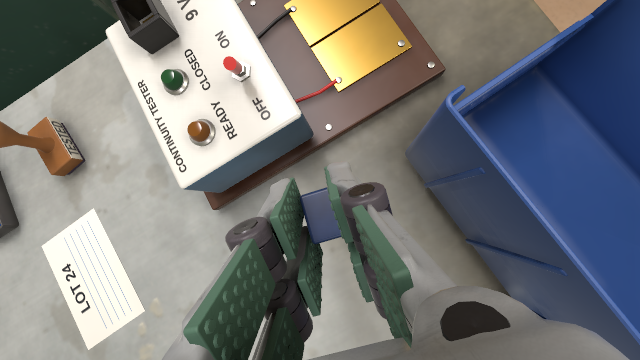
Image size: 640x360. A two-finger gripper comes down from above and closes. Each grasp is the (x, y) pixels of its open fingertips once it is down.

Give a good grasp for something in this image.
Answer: [[158, 73], [195, 91]]

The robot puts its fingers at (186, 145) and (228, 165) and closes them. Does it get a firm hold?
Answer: No

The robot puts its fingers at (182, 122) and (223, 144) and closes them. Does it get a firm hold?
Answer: Yes

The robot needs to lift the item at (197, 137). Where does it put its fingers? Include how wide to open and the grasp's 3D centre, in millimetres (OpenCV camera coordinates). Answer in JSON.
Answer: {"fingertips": [[183, 122], [223, 143]], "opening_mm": 37, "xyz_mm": [-88, -35, 192]}

